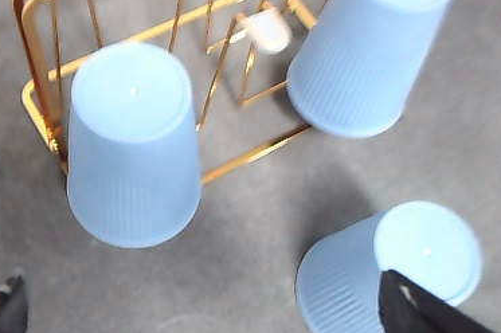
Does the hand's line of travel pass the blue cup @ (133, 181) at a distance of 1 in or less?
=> No.
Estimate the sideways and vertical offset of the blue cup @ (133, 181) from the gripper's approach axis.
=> Move 1.4 in to the left and 2.0 in down.
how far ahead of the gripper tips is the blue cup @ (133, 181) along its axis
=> Around 6.7 in to go.
